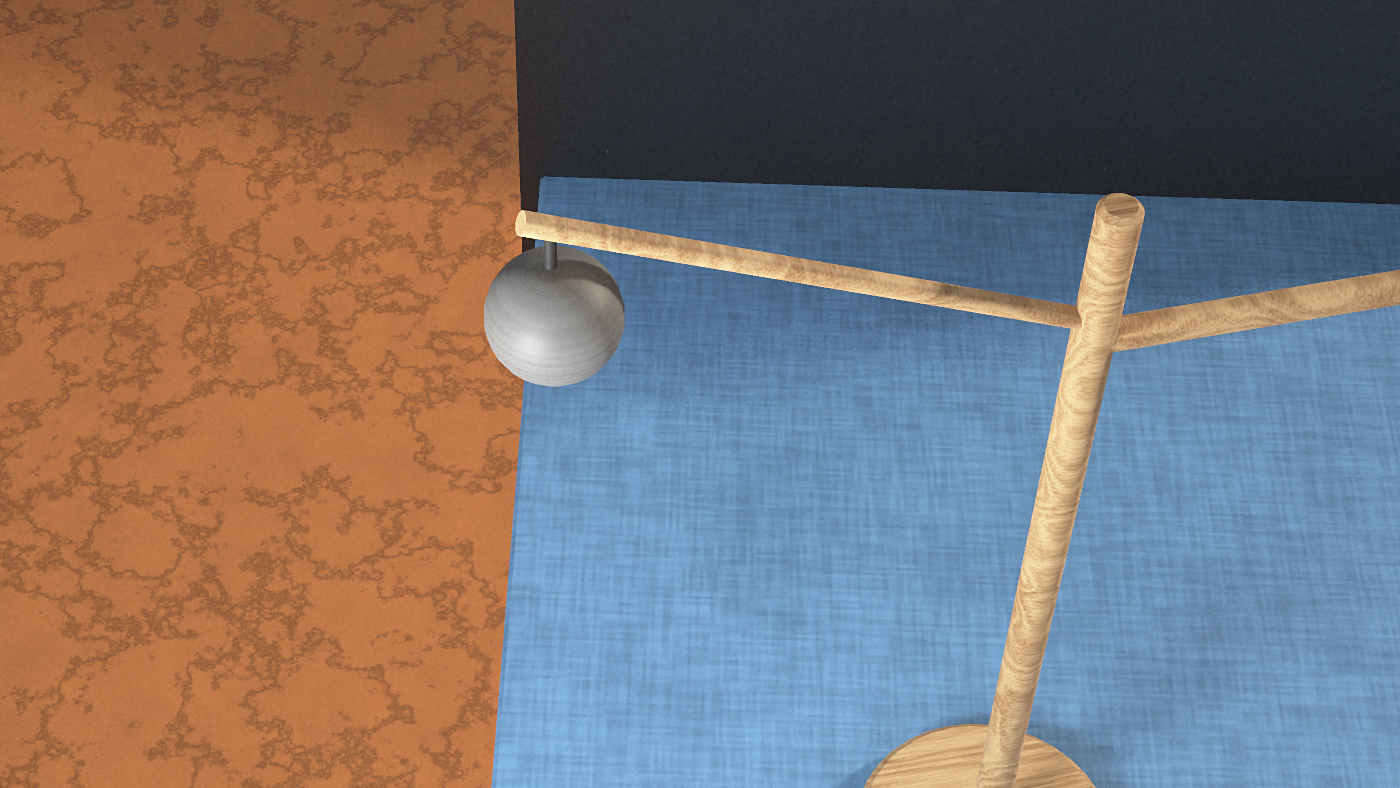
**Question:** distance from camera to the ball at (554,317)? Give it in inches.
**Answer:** 27.7 in

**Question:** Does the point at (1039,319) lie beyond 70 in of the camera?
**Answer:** no

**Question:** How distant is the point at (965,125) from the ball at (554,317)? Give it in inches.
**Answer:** 21.9 in

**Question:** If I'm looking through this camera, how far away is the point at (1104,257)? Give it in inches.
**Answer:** 29.6 in

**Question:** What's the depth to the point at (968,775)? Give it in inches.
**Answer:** 40.2 in

